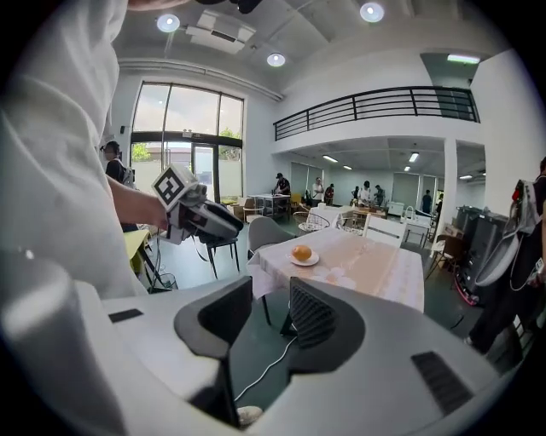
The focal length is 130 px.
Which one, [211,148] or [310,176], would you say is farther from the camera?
[310,176]

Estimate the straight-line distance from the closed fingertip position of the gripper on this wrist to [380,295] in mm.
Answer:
483

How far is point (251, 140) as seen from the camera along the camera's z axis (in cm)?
428.4

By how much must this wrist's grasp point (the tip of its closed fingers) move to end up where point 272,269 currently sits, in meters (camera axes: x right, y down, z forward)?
(0.005, 0.184, 0.433)

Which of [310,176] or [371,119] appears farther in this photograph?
[310,176]

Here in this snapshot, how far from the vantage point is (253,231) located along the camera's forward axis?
1118 millimetres

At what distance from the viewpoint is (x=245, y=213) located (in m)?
3.764

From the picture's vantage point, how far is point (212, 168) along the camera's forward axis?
3940mm

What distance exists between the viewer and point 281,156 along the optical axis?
17.316 feet

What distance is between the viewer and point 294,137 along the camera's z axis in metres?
4.054

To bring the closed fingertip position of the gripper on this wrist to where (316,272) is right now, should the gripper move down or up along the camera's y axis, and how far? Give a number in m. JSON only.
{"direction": "down", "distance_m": 0.177}

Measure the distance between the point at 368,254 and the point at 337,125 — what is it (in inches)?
148.89

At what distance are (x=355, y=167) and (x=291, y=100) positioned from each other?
425.9 centimetres

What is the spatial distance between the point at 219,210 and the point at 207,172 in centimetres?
434.4

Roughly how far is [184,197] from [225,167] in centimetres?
460.9

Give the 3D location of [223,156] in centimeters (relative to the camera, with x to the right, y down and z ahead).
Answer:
(-170.9, -208.0, 411.1)

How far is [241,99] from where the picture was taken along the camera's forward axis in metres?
3.820

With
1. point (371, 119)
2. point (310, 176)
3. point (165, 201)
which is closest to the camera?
point (165, 201)

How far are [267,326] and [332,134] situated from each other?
425.1 cm

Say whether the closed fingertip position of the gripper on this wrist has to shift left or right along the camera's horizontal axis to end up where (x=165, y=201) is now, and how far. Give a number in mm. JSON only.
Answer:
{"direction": "left", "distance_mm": 186}

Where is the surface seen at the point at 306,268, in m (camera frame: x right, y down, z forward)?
(0.141, 0.223, 0.509)

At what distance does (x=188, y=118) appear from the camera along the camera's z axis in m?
2.975

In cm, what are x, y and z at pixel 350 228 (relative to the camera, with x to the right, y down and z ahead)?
(116.4, 19.6, 176.9)

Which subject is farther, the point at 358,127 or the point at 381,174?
the point at 381,174

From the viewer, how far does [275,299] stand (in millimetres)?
1186

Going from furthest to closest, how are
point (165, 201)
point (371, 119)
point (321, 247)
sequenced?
point (371, 119)
point (321, 247)
point (165, 201)

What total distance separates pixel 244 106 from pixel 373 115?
13.882ft
